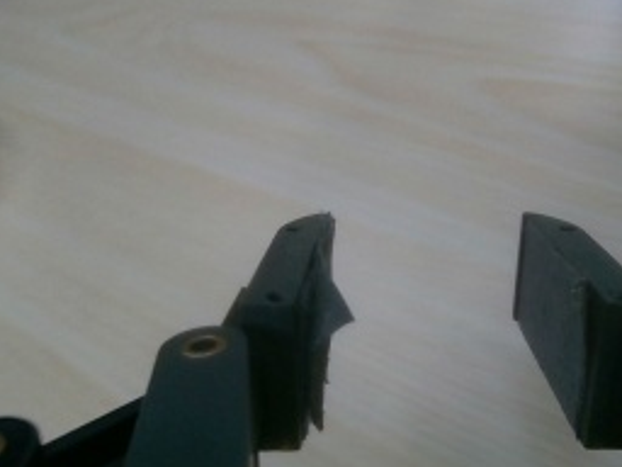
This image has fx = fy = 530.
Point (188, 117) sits 22.6 cm from the camera.
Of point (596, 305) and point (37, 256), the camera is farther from point (37, 256).
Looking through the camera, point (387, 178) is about 17.2 cm away.
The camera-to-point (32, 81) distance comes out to 28.9 cm.
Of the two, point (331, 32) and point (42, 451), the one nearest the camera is point (42, 451).
